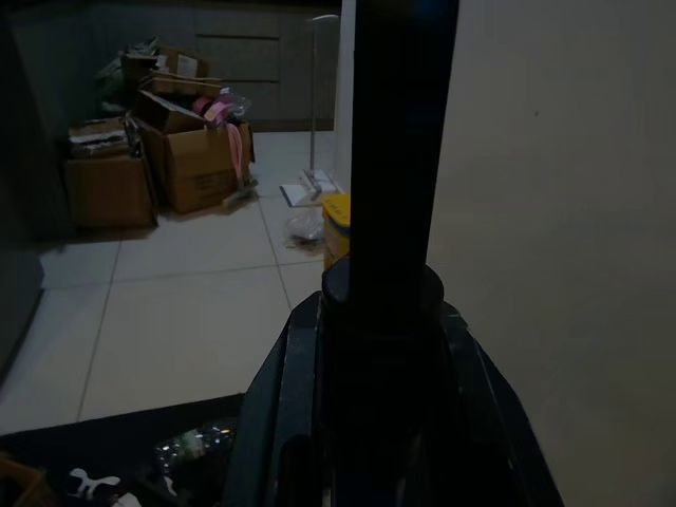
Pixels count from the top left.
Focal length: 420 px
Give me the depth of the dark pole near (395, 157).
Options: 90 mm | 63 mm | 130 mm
63 mm
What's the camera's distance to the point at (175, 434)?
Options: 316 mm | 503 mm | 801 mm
801 mm
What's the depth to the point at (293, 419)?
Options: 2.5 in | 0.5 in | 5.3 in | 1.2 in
2.5 in
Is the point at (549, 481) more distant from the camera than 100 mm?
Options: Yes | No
No
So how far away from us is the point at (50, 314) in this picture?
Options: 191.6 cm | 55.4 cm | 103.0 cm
103.0 cm
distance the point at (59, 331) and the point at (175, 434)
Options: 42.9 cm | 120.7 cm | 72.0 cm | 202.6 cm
42.9 cm
